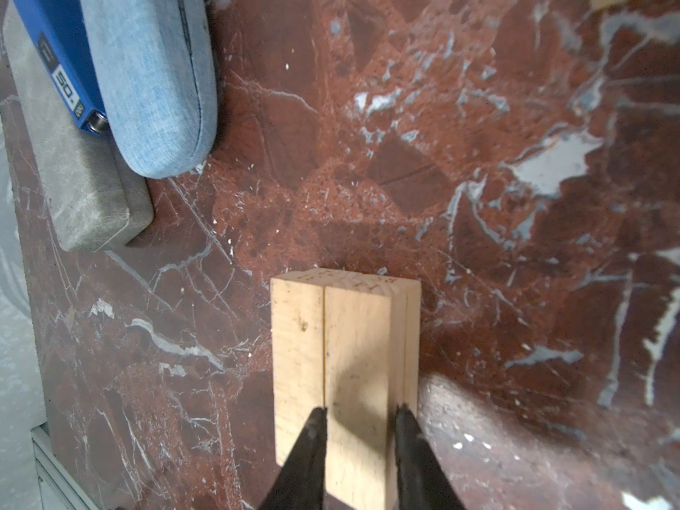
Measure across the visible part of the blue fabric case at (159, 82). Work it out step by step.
Actual size ≈ 5.5 cm
Edges: (101, 92), (214, 74)
Size in the image = sqrt((214 - 101)^2 + (92 - 74)^2) = 114 px
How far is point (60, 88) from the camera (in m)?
0.161
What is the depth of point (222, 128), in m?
0.155
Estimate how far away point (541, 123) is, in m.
0.087
